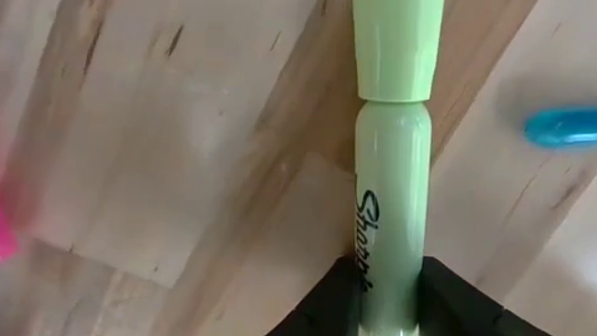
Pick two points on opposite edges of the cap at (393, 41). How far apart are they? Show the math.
Physical size ≈ 1.7 cm
Edges: (355, 41), (438, 41)
Size in the image = 438 - 355 = 83 px
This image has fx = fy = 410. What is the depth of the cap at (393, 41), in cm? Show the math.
Distance from the camera = focal length · physical size / size in the image = 410 · 1.7 / 83 = 8.4 cm
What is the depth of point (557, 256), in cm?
11.9
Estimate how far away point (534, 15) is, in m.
0.094
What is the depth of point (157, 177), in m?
0.093
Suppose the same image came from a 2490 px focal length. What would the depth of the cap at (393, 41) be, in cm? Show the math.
Distance from the camera = focal length · physical size / size in the image = 2490 · 1.7 / 83 = 51.0 cm
